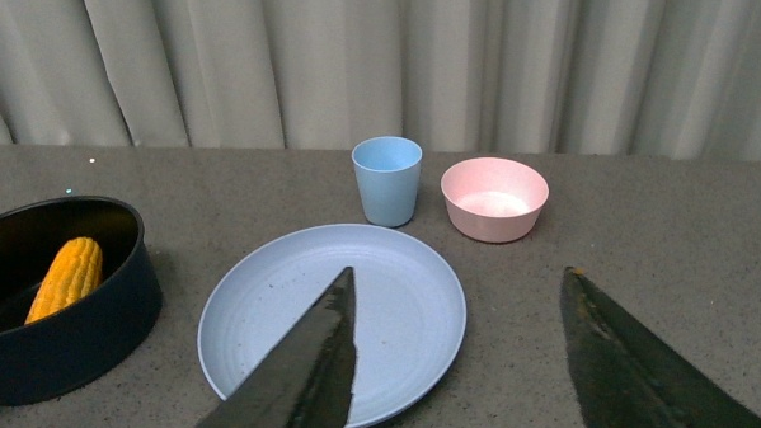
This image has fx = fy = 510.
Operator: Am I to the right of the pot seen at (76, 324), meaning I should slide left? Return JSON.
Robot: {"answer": true}
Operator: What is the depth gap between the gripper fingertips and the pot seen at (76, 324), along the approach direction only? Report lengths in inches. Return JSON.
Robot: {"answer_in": 7.3}
